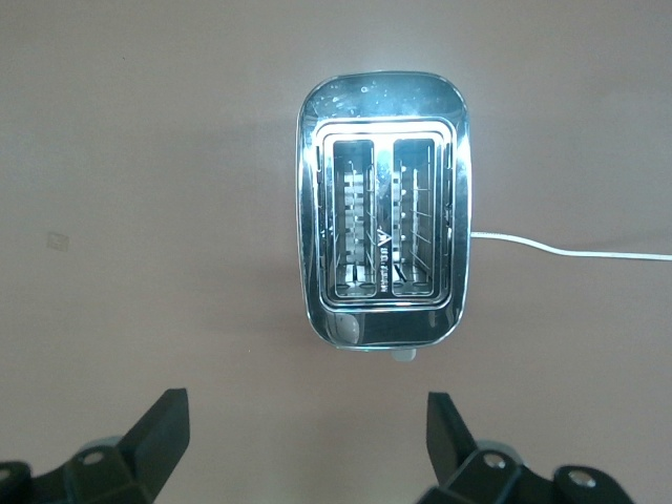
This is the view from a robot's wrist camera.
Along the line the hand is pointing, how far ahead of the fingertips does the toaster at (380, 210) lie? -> The toaster at (380, 210) is 20.7 cm ahead.
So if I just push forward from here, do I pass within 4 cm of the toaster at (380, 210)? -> No
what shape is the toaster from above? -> it's a rectangle with rounded corners.
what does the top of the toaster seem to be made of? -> it looks like shiny metal.
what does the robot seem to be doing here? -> probably reaching toward a toaster
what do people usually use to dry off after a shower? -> a towel
